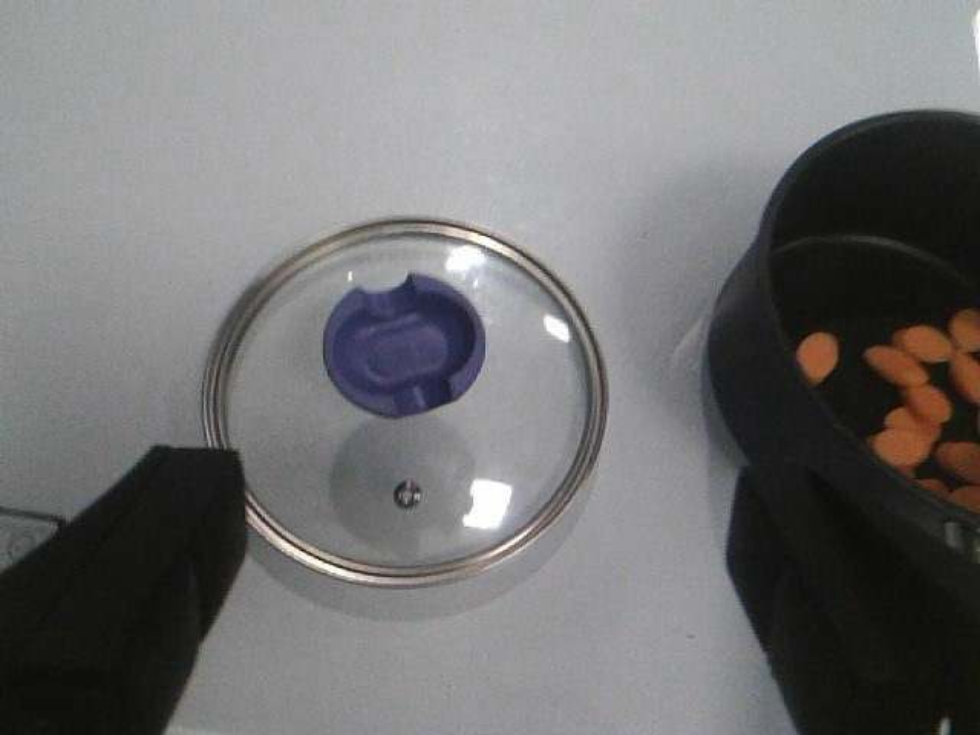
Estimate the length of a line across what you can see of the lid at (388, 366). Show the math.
Physical span ≈ 16.7 cm
Edges: (325, 239), (488, 565)
Apparent span = √((488 - 325)² + (565 - 239)²) = 364 px
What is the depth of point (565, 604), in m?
0.30
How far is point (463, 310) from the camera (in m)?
0.29
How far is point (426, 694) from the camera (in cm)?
28.6
